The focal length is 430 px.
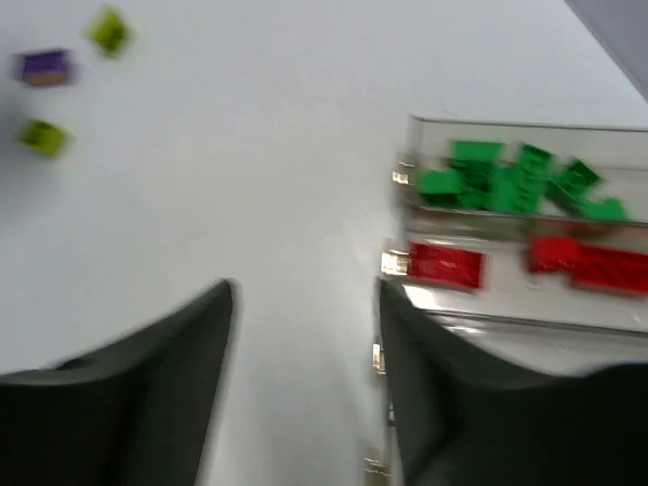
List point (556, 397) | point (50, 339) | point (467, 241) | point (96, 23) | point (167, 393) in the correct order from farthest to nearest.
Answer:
1. point (96, 23)
2. point (50, 339)
3. point (467, 241)
4. point (167, 393)
5. point (556, 397)

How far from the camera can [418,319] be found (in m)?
0.11

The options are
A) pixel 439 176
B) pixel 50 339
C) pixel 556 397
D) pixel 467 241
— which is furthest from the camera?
pixel 50 339

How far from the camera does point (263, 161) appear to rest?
0.43 metres

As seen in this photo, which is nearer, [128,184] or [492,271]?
[492,271]

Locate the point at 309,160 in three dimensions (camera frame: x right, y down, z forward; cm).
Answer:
(-1.4, -8.2, 42.1)

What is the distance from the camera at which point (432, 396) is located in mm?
77

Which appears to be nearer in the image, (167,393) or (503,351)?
(167,393)

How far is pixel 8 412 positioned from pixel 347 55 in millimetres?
463

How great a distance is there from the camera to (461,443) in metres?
0.06

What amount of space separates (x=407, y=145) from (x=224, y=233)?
0.20 metres

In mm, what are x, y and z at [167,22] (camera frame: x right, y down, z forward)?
(-186, -261, 497)

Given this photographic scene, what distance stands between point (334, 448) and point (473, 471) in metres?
0.31

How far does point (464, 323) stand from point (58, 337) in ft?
1.23

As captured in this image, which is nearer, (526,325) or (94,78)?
(526,325)

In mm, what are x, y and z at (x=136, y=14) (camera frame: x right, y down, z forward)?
(-226, -276, 506)

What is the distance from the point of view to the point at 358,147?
1.371ft

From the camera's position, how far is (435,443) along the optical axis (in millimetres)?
74

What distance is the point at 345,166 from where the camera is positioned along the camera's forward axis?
16.29 inches

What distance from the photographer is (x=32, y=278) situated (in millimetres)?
423

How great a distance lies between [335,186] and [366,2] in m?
0.22

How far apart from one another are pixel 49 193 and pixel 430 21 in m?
0.45

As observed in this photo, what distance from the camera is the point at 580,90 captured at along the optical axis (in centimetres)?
40.5
